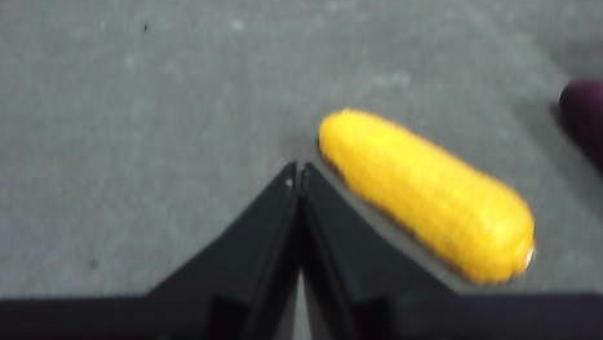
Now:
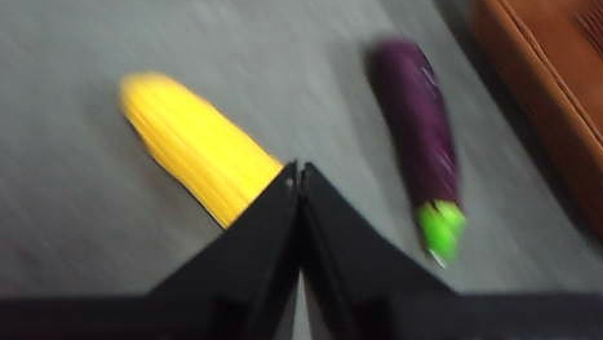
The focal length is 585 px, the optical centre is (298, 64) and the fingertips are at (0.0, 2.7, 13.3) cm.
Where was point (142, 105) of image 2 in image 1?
[339, 133]
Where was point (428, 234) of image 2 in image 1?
out of view
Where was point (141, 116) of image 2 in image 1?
[340, 145]
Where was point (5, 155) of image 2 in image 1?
[218, 180]
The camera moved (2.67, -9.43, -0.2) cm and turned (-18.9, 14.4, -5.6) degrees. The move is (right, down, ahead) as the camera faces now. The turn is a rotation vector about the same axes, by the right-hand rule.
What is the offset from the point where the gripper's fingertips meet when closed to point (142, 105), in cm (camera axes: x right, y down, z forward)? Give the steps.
Match in image 1: (339, 133)
Lens distortion: small
With the camera's turn undone = (339, 133) rotated by (18.9, -14.4, 5.6) degrees = (192, -67)
Shift in y = -67 - 105 = -172 px
Pixels from centre = -67 - 64 = -131 px
Depth = (focal length · move down - pixels from centre · move ahead) / shift = (585 · (-9.43) - (-131) · (-0.2)) / (-172) = (-5516.55 - 26.2) / (-172) = -5542.75 / (-172) = 32.2 cm
Right of the camera = (x - centre x) · depth / focal length = (142 - 298) · 32.2 / 585 = -8.6 cm
Down from the camera = (y - centre y) · depth / focal length = (105 - 64) · 32.2 / 585 = 2.3 cm
Offset = (right, down, depth) - fingertips = (-8.6, 2.3, 32.2) - (0.0, 2.7, 13.3) = (-8.6, -0.4, 18.9) cm
If I closed now, would that point be between the fingertips? no
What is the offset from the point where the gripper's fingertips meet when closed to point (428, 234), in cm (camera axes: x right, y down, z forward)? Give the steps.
Match in image 1: out of view, so can't triangulate
Depth ≈ 35.9 cm
Right of the camera = (x - centre x) · depth / focal length = (428 - 298) · 35.9 / 585 = 8.0 cm
Down from the camera = (y - centre y) · depth / focal length = (234 - 64) · 35.9 / 585 = 10.4 cm
Offset = (right, down, depth) - fingertips = (8.0, 10.4, 35.9) - (0.0, 2.7, 13.3) = (8.0, 7.7, 22.6) cm
If I closed now, would that point be between the fingertips? no
